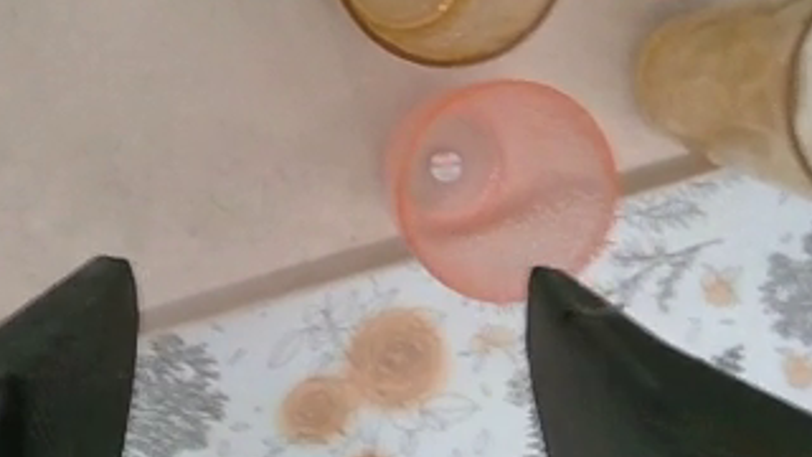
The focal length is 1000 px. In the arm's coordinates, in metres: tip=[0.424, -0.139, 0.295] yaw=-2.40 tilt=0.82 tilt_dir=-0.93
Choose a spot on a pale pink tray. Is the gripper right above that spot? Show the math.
Pale pink tray: pixel (39, 92)
Where the gripper would land: (263, 165)
Error right in the image ≈ -0.093 m
Error up in the image ≈ 0.031 m
Image right, in the arm's axes = (cos(yaw), sin(yaw)) = (cos(-2.40), sin(-2.40)) = (-0.737, -0.675)
Image up, in the arm's axes = (-sin(yaw), cos(yaw)) = (0.675, -0.737)
Move = error right × image right + error up × image up = -0.093 × (-0.737, -0.675) + 0.031 × (0.675, -0.737) = (0.089, 0.040) m
New position = tip + move = (0.424, -0.139) + (0.089, 0.040) = (0.513, -0.099) m
Length of the move = √(0.089² + 0.040²) = 0.098 m
Lined up (within 0.02 m)? 0.098 ≥ 0.02, so no
